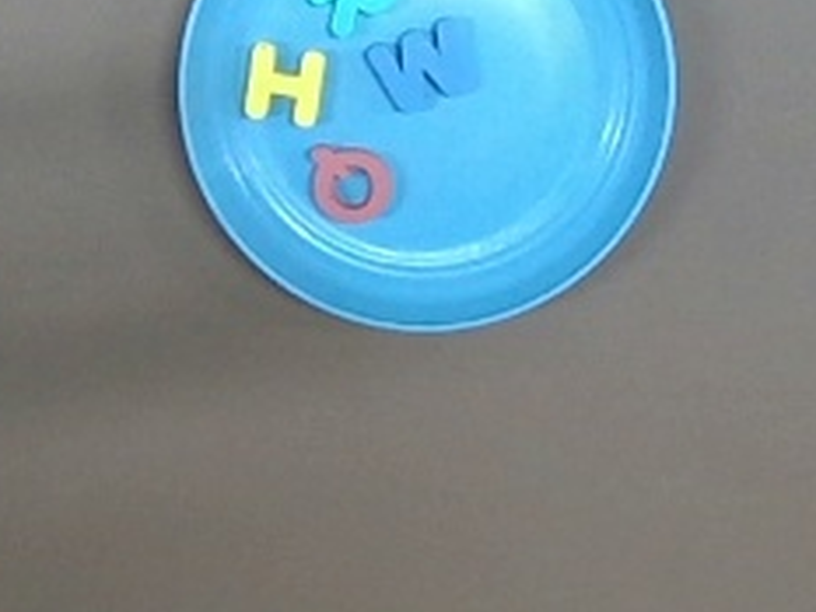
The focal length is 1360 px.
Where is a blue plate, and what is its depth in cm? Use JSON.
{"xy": [534, 117], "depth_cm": 55.7}
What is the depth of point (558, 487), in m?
0.605
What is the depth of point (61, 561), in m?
0.611
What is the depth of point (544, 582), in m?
0.617
